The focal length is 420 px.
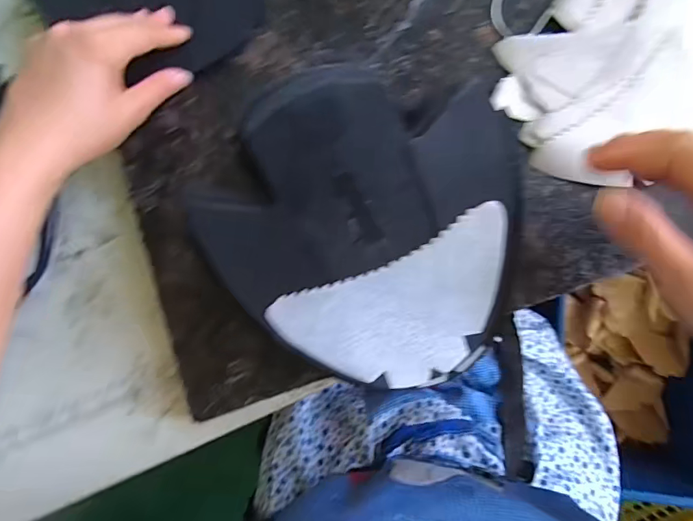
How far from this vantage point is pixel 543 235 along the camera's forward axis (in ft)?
1.022

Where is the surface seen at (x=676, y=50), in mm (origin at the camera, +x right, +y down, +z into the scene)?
(252, -160, 297)

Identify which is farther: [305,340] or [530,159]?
[530,159]

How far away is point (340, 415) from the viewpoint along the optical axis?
41.7 cm

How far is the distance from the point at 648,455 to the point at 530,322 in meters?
0.725

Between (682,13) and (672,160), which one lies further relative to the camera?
(682,13)

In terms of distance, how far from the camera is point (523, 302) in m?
0.307

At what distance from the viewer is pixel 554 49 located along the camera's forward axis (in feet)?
1.017

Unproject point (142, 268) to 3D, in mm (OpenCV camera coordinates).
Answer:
(-163, 6, 353)

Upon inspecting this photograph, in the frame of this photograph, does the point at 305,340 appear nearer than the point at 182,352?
Yes

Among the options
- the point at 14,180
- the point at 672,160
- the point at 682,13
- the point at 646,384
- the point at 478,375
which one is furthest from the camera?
the point at 646,384

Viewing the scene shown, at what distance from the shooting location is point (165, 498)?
1323 millimetres

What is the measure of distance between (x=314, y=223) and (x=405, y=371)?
0.340 feet

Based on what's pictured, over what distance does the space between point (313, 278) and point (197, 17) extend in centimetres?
24.9

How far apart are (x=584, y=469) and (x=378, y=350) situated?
0.291 m

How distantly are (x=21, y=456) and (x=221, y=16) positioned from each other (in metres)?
0.386

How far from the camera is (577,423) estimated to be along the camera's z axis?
42.5 cm

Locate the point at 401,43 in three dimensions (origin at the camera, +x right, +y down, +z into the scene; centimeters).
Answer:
(4.5, -17.5, 33.0)

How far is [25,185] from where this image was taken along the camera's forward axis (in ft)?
0.856

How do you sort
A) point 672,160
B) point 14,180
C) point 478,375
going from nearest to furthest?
point 672,160, point 14,180, point 478,375

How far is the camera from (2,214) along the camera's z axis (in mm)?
253

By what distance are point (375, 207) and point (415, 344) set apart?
8.5 centimetres

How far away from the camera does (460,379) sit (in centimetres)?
42.4
